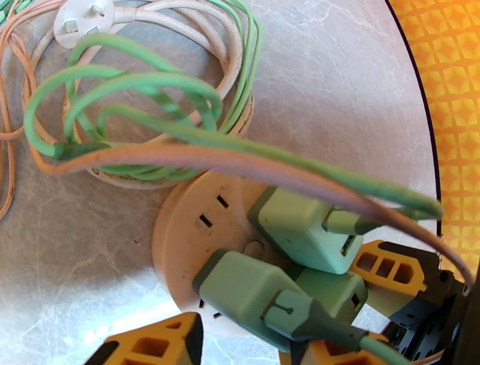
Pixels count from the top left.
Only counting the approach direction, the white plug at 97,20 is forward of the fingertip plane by 7 centimetres.
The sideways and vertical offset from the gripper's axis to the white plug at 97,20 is 8 centimetres to the left and 13 centimetres up.
